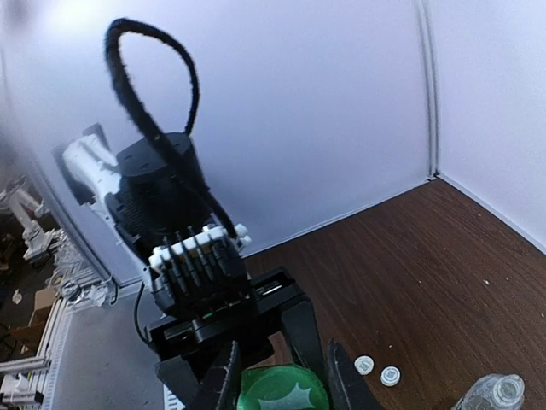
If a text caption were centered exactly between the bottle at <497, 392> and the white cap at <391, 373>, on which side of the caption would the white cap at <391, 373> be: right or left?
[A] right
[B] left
B
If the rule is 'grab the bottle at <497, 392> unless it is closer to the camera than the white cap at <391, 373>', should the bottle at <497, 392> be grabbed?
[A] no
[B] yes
A
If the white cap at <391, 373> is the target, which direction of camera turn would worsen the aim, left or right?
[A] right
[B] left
B
